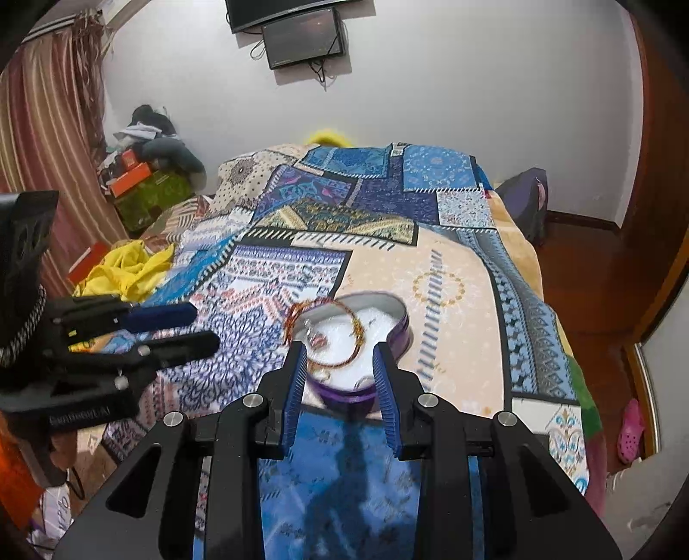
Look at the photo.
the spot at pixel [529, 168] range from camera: 112 cm
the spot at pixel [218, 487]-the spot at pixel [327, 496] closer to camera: the spot at pixel [218, 487]
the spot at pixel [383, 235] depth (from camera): 34 cm
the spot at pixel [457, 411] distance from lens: 7 cm
